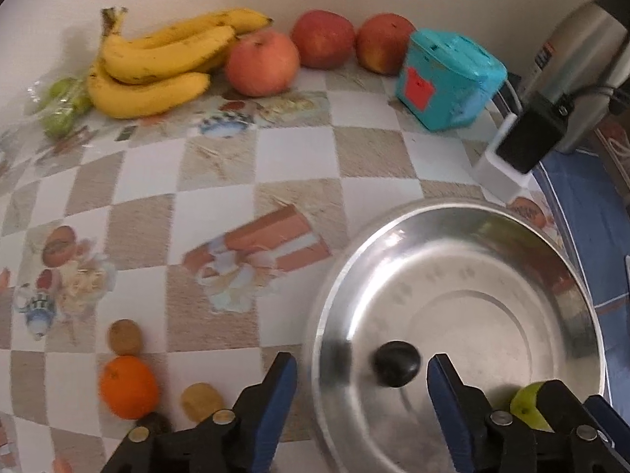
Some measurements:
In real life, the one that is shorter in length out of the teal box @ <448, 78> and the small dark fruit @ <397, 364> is the small dark fruit.
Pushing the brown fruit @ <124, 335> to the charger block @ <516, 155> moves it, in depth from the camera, farther
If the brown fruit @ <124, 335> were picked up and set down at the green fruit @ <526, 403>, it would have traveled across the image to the right.
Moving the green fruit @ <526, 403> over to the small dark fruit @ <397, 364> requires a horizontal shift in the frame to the left.
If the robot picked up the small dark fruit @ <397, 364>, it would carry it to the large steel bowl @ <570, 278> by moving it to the right in the frame.
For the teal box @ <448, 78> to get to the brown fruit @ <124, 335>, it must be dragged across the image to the left.
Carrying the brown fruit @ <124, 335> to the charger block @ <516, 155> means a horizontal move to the right in the frame.
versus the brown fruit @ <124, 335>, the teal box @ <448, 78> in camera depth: farther
